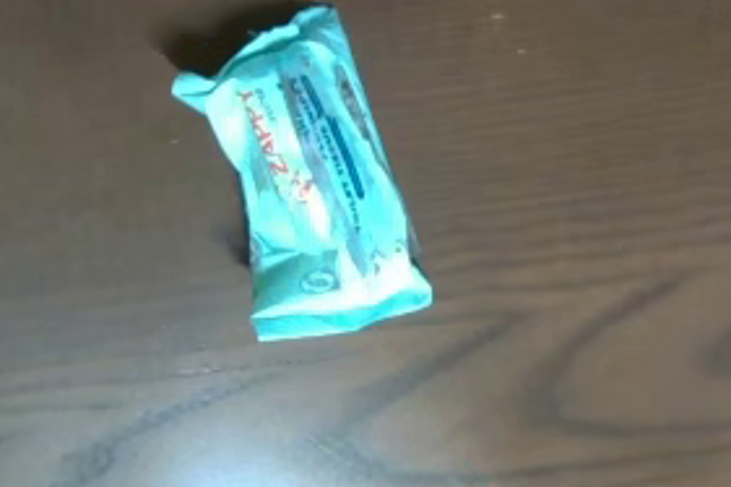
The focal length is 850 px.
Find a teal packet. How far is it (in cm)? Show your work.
Pixel: (339, 279)
Edge pixels: (252, 43), (350, 329)
Span in pixels = √((350 − 252)² + (329 − 43)²) = 302 px
Real span ≈ 11.2 cm
Depth = focal length × real span / span in pixels = 850 × 11.2 / 302 = 31.5 cm
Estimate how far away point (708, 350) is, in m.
0.407
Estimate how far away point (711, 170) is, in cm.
39.6
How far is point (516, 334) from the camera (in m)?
0.379
